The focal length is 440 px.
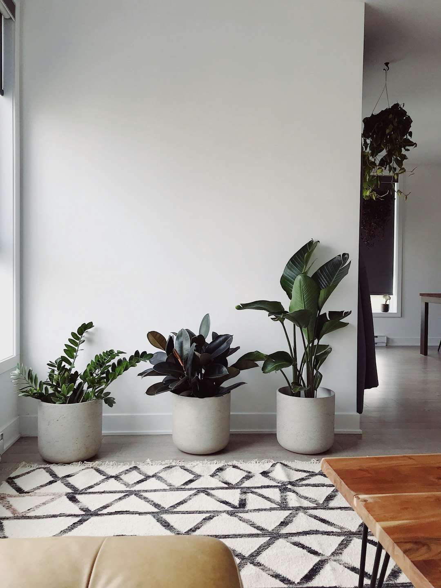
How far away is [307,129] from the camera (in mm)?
2773

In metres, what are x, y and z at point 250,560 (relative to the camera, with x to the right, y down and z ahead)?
(0.10, 0.92, 1.51)

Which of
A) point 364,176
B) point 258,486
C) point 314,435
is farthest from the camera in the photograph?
point 364,176

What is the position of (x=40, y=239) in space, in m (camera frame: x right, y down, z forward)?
(-1.11, -0.34, 2.72)

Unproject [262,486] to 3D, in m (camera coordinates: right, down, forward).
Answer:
(0.20, 0.90, 2.06)

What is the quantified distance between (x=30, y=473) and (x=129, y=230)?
1.46 m

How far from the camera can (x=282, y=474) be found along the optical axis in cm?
219

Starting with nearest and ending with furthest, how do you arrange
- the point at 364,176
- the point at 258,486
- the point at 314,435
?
the point at 258,486 → the point at 314,435 → the point at 364,176

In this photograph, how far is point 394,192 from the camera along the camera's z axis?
664 cm

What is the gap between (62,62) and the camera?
2.69 meters

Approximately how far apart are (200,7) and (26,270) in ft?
6.40

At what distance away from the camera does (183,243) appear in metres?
2.77

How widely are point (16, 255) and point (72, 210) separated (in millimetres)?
427

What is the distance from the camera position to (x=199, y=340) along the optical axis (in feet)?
7.84

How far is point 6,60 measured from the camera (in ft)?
8.59

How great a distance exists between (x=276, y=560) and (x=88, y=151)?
2387 mm

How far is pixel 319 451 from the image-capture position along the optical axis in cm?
246

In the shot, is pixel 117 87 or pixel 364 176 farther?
pixel 364 176

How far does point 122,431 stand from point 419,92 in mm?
3953

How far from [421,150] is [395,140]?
9.97 ft

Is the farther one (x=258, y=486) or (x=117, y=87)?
(x=117, y=87)

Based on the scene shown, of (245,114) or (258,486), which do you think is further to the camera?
(245,114)

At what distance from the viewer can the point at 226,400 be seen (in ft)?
8.00
